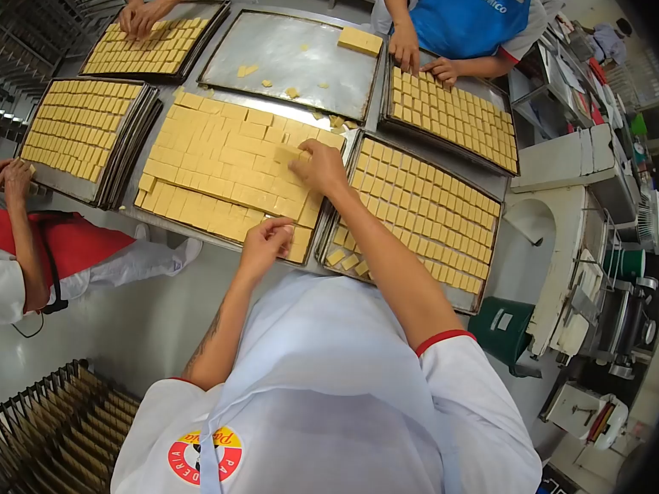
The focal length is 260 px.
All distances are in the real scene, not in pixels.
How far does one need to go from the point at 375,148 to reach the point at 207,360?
54.2 cm

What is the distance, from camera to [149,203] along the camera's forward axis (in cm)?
48.8

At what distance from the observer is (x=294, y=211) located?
53.4 cm

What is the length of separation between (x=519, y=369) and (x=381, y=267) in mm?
1293

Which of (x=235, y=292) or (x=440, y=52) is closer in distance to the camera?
(x=235, y=292)

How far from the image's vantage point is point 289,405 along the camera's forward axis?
209 mm

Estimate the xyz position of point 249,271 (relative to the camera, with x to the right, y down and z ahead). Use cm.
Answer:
(-13.2, 4.1, 42.0)

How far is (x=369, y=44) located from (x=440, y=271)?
625mm

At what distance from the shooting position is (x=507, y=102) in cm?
61.0

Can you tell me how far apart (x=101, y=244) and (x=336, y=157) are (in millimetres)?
744

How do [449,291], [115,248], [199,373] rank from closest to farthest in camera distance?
[199,373], [449,291], [115,248]

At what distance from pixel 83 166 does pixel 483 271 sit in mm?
1011

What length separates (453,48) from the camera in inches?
21.06

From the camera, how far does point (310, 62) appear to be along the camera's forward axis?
563 millimetres

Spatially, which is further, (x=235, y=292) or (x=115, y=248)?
(x=115, y=248)

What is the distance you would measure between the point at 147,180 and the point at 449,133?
72.4cm

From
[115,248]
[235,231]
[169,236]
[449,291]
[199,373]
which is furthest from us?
[169,236]

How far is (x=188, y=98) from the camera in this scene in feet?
1.56

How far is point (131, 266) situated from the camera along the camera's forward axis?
0.73 m

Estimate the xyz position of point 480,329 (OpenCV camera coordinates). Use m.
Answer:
(0.977, 0.520, 1.419)

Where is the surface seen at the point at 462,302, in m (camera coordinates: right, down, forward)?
(0.342, 0.142, 0.601)

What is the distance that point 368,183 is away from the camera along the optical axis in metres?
0.56
